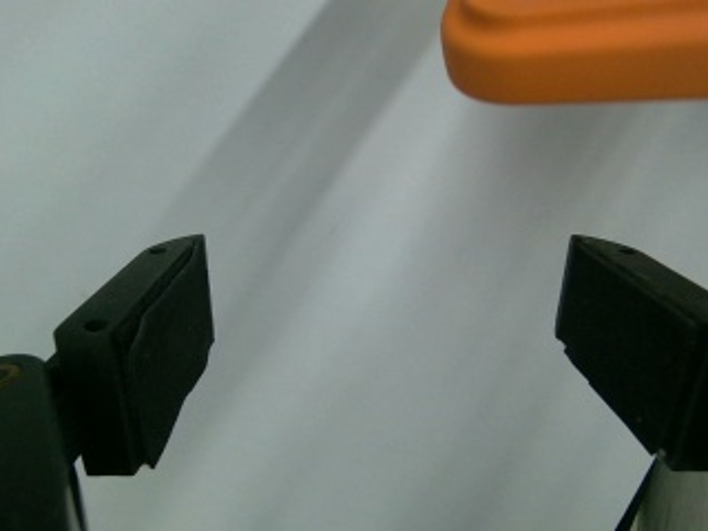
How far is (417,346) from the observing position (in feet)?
0.752

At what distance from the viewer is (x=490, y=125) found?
24.0 centimetres

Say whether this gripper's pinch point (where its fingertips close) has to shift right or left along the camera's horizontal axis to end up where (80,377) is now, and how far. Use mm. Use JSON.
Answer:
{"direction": "left", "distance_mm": 49}

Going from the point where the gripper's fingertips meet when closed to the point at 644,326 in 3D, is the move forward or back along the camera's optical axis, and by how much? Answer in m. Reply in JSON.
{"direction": "back", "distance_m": 0.033}

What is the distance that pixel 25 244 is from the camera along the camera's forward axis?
20.6cm

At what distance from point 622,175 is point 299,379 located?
19.5 centimetres

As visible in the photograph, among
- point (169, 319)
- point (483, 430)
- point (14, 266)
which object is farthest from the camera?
point (483, 430)

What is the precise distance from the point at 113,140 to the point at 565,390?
0.803 feet

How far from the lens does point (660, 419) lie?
0.076 m

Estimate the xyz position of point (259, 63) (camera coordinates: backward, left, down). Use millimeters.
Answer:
(-225, 44, -95)

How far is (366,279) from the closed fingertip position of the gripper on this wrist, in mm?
116

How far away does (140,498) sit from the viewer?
0.680 feet

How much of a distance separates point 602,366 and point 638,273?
19 mm

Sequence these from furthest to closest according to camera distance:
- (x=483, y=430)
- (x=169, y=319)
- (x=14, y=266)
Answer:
(x=483, y=430) → (x=14, y=266) → (x=169, y=319)

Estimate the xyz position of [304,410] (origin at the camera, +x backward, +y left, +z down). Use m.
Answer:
(-0.220, 0.023, 0.066)

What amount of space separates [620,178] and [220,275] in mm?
209

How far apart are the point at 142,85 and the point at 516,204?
0.610ft

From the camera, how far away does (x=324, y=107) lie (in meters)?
0.228

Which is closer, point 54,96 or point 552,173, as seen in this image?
point 54,96

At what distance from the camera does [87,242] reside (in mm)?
210

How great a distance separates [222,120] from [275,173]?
0.112ft

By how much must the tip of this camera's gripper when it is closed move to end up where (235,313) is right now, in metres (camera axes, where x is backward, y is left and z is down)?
(-0.106, 0.064, 0.019)

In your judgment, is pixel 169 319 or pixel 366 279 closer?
pixel 169 319

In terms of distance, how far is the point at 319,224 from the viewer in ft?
0.739

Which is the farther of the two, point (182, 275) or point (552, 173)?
point (552, 173)

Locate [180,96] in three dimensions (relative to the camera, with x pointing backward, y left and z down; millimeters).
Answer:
(-219, 79, -77)

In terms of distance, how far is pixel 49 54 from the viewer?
21.1 centimetres
